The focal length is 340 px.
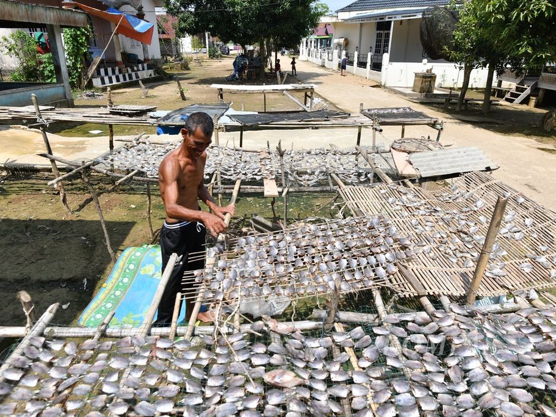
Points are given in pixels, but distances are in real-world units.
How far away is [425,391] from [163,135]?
11129 mm

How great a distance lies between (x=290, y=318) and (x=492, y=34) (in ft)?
41.0

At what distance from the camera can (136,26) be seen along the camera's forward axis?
63.3 ft

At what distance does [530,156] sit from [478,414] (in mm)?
10713

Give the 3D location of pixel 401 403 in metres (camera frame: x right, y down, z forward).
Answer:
(0.77, 1.20, 2.10)

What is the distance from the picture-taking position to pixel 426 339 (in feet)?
8.41

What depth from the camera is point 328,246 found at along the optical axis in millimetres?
3574

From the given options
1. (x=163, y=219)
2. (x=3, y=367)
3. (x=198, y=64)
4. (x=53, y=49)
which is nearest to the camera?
(x=3, y=367)

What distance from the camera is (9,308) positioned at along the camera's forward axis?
4538 millimetres

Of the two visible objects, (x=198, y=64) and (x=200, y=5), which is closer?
(x=200, y=5)

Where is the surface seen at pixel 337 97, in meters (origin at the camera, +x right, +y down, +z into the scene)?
(3.29, -6.10, 18.76)

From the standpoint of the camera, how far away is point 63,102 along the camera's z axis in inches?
544

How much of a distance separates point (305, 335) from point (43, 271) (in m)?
4.29

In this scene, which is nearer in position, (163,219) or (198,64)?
(163,219)

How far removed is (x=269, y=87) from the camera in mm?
12572

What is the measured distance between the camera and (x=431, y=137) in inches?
480

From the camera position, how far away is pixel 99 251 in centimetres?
580

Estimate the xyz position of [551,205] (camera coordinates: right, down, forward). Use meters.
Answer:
(5.73, -0.06, 7.06)

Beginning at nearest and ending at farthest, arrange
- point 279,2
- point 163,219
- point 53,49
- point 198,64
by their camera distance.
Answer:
point 163,219
point 53,49
point 279,2
point 198,64

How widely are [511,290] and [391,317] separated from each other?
133cm

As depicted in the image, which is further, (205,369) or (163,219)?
(163,219)

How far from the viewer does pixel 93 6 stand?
20.8 metres

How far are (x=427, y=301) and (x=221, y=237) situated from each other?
2132mm
